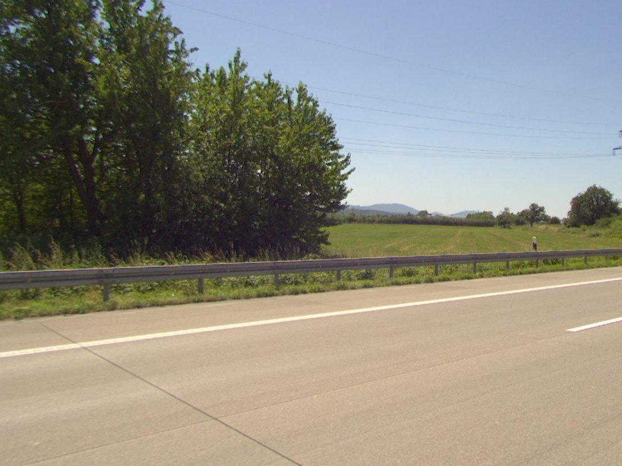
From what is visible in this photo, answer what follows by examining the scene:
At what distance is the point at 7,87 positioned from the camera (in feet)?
63.7

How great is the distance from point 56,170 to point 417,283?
662 inches

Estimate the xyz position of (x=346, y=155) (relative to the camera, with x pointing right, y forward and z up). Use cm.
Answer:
(153, 2363, 316)

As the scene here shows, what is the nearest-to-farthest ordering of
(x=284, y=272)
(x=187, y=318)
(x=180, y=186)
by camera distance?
(x=187, y=318) → (x=284, y=272) → (x=180, y=186)

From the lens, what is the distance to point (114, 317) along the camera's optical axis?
993 centimetres

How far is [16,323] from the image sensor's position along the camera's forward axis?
30.8 feet

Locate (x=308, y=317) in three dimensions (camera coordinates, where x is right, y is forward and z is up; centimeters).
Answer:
(-2, 952, -137)

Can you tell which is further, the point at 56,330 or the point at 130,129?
the point at 130,129

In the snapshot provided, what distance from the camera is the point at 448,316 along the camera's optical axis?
9274 mm

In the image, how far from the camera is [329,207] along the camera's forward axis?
27018mm

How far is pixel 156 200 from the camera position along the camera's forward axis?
20.4 m

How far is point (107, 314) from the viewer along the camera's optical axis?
10.2 metres

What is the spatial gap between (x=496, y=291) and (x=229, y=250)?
11.7m

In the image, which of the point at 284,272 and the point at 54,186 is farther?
the point at 54,186

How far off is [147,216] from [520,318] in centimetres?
1935

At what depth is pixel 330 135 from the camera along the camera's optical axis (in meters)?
26.4

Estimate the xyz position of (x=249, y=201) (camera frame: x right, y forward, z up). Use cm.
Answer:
(-226, 2125, 115)

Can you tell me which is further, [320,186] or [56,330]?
[320,186]

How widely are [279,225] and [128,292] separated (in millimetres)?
10967

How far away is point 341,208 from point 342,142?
3.08 metres

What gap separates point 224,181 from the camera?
21.7 meters

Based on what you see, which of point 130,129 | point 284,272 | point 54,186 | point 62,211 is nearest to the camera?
point 284,272

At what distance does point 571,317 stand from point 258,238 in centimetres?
1425
